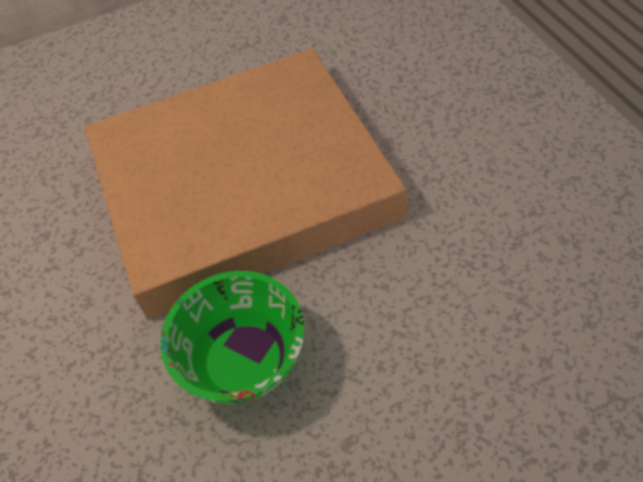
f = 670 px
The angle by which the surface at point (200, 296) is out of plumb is 16°.
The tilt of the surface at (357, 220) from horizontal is 90°.
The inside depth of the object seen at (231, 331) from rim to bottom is 4 centimetres.
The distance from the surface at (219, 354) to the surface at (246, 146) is 16 centimetres.
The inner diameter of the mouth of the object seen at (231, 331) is 8 centimetres.
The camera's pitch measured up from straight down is 36°.
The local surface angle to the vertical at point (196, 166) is 90°.
